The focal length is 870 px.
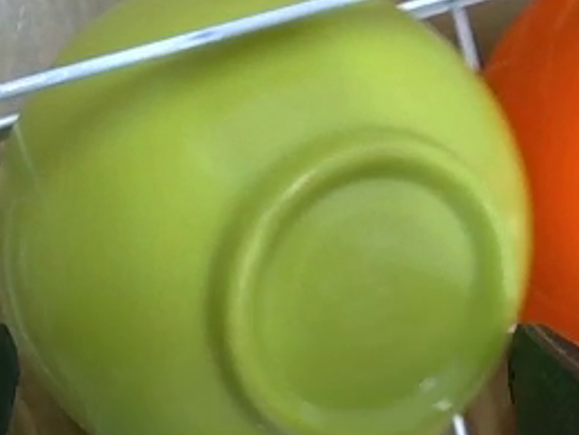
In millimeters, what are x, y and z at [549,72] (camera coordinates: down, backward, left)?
(-34, -201, -60)

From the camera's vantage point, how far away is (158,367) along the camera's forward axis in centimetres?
14.3

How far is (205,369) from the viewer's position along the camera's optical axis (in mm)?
141

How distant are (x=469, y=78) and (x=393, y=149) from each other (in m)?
0.031

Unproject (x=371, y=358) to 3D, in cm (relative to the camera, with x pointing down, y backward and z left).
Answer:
(2.3, -14.3, -1.4)

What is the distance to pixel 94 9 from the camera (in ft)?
0.750

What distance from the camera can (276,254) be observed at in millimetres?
134

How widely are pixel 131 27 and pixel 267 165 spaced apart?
0.137 feet

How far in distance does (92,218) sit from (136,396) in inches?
1.23

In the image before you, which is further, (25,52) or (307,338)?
(25,52)

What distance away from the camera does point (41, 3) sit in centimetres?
22.4

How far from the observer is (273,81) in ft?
0.458

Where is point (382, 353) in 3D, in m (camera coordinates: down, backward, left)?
(0.023, -0.144, -0.015)

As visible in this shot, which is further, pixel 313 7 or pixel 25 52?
pixel 25 52

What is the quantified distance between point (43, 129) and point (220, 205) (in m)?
0.040

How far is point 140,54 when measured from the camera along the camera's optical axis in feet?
0.412

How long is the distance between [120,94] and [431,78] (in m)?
0.053

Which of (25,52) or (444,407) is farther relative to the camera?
(25,52)

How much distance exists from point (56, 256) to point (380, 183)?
56mm

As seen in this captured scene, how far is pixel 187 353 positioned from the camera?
141mm

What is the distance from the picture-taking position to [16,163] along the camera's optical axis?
16.0cm
